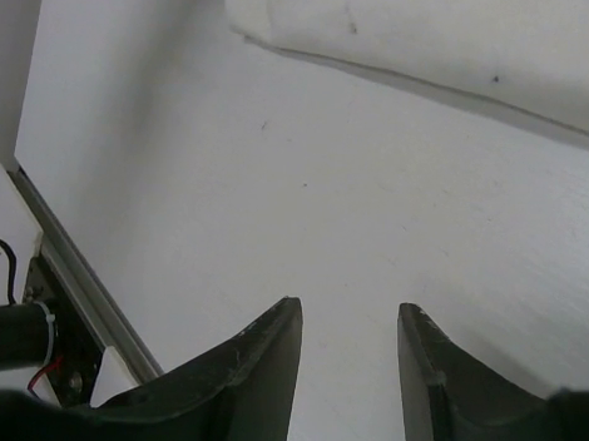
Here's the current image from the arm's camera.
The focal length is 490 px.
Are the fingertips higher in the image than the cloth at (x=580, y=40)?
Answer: No.
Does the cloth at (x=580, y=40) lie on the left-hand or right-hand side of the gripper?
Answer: Right.
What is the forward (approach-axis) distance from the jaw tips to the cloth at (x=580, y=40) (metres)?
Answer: 0.074 metres.
